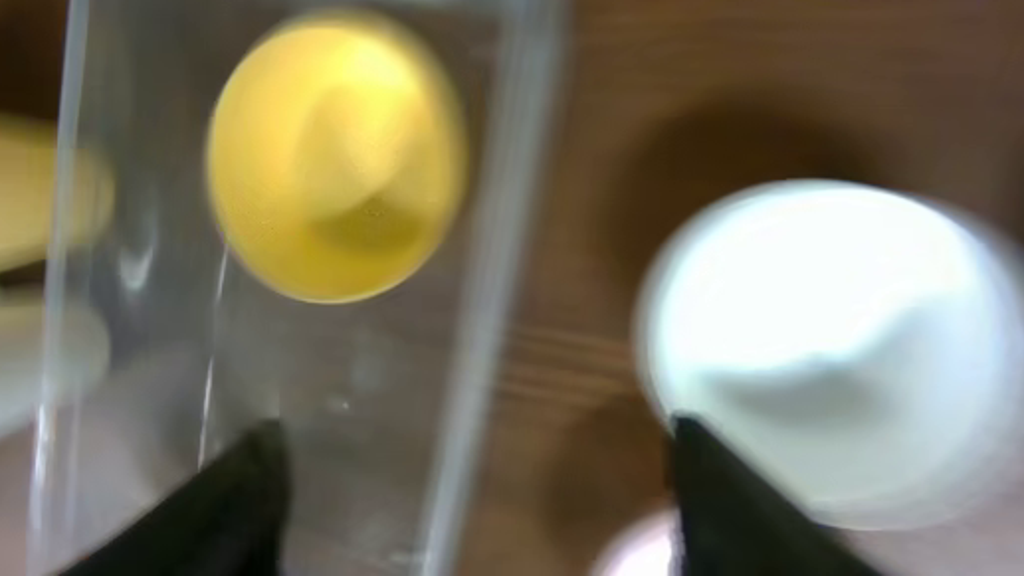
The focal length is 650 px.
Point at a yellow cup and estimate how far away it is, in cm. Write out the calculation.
Pixel: (335, 143)
Edge pixels: (206, 156), (464, 156)
Size in the image = 464 - 206 = 258 px
Actual size ≈ 12.5 cm
Distance from the camera = focal length * actual size / size in the image = 650 * 12.5 / 258 = 31.5 cm
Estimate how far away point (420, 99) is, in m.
0.322
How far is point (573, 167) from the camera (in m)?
0.305
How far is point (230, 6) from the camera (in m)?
0.355
